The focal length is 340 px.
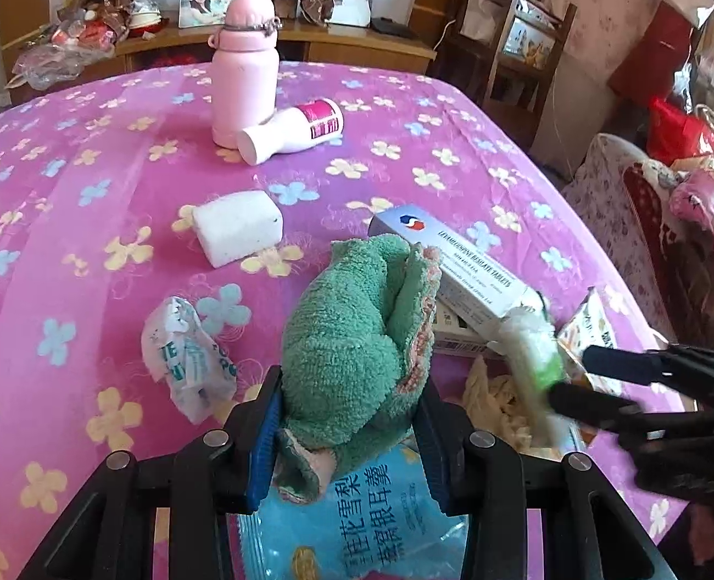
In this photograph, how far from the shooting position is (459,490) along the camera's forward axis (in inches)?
2.55

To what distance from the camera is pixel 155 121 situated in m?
0.342

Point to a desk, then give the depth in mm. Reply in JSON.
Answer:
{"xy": [78, 167], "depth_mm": 267}

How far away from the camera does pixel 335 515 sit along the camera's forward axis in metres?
0.134

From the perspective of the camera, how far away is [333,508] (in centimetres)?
13.6

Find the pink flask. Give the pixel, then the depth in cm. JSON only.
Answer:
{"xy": [244, 74], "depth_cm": 25.7}

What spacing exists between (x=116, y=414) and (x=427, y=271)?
0.607 feet

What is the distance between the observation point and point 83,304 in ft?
0.601

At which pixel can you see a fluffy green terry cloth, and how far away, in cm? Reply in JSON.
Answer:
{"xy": [353, 343], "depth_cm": 10.6}

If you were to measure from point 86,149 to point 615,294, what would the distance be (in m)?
0.660

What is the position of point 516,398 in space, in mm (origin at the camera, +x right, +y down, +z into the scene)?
(85, 57, 158)

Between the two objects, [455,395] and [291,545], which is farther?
[455,395]

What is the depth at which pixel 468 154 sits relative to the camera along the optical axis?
0.423 metres

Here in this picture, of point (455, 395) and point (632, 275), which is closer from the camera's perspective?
point (455, 395)

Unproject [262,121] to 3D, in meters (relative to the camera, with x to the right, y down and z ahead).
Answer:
(-0.094, -0.171, 0.303)

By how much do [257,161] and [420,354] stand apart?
10.27 inches

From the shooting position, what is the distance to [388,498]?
0.141 meters

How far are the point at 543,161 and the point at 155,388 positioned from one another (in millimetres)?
1890

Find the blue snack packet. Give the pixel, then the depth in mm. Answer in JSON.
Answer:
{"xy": [353, 530], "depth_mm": 130}

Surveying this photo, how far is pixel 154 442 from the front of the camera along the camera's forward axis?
0.147 metres

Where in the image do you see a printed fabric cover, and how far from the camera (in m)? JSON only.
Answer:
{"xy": [78, 200], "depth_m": 0.239}

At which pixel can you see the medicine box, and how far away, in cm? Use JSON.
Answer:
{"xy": [468, 272], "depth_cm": 20.4}
